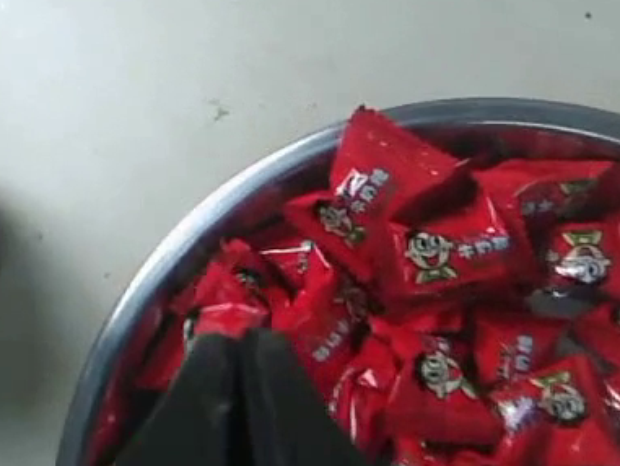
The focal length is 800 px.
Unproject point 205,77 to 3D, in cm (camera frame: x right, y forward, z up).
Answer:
(-3.6, 27.7, 5.5)

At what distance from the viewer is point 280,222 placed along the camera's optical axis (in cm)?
24.0

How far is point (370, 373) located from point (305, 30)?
4.84 inches

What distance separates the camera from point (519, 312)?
0.776 feet

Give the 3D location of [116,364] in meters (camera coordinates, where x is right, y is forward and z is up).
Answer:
(-0.055, 0.229, -0.037)

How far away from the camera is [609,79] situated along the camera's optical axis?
256 millimetres

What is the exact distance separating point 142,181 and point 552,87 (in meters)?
0.138

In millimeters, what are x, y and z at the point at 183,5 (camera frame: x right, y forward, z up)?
(-46, 282, 82)

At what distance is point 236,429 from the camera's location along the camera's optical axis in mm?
97

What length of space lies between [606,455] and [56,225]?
0.183 metres

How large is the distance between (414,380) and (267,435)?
0.128 m

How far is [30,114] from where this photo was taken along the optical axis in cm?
28.4

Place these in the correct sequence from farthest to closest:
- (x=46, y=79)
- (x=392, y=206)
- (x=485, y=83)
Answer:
1. (x=46, y=79)
2. (x=485, y=83)
3. (x=392, y=206)

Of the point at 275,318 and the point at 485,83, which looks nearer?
the point at 275,318

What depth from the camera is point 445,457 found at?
214 mm

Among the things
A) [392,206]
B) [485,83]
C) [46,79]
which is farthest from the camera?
[46,79]

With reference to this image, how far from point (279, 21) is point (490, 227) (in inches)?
4.24

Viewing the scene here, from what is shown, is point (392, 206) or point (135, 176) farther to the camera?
point (135, 176)

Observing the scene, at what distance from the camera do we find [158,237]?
0.886 ft

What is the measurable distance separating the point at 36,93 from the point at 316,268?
0.129 metres

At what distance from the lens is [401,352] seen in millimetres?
216

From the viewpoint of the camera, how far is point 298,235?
24.0 centimetres
